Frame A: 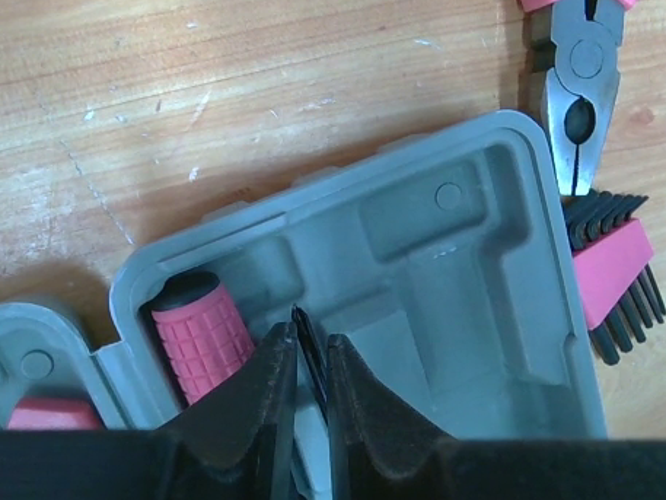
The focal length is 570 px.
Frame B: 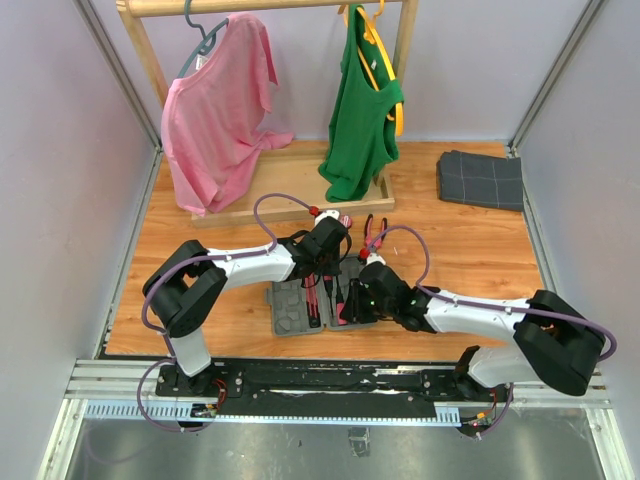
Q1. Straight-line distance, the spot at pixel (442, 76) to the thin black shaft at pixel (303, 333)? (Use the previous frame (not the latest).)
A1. roughly 8.5 cm

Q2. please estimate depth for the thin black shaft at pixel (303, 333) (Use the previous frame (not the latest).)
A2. Roughly 15.5 cm from the viewpoint.

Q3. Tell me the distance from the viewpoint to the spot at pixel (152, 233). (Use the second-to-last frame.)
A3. The camera is 15.5 cm from the spot at pixel (152, 233).

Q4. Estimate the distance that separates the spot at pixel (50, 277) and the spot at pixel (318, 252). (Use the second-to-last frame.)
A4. It comes to 7.3 cm.

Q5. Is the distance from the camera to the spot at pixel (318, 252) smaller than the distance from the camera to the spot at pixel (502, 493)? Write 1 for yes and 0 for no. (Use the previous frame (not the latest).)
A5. 0

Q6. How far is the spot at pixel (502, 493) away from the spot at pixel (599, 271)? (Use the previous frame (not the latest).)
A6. It's about 17.7 cm.

